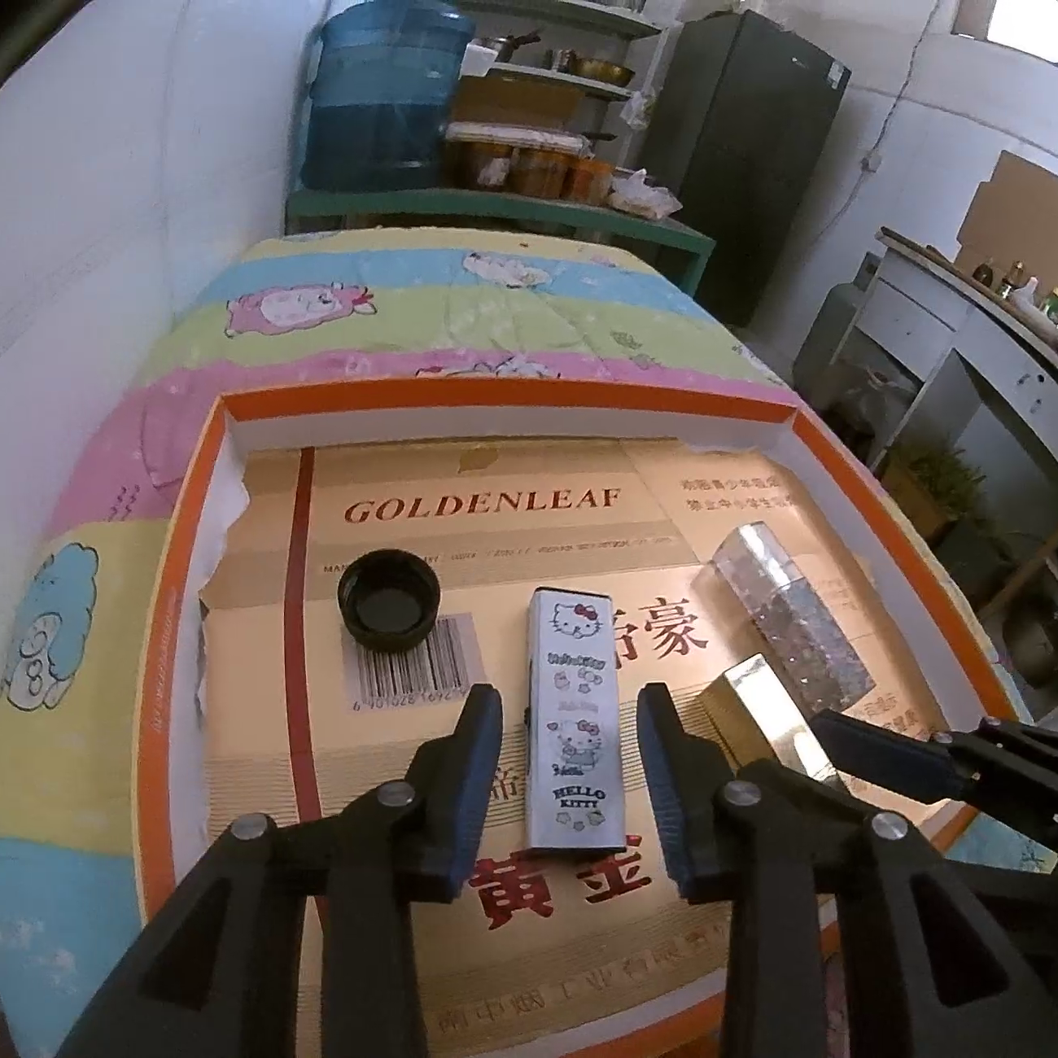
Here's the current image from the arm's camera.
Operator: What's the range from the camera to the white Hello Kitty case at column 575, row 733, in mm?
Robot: 127 mm
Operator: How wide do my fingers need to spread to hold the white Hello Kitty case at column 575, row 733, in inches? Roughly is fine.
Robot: 1 in
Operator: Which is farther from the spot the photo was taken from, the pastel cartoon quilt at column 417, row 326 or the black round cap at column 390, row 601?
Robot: the pastel cartoon quilt
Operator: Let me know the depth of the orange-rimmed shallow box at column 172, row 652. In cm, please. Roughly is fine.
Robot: 10 cm
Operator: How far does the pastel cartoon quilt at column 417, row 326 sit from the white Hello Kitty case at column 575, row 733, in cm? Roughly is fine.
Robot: 28 cm
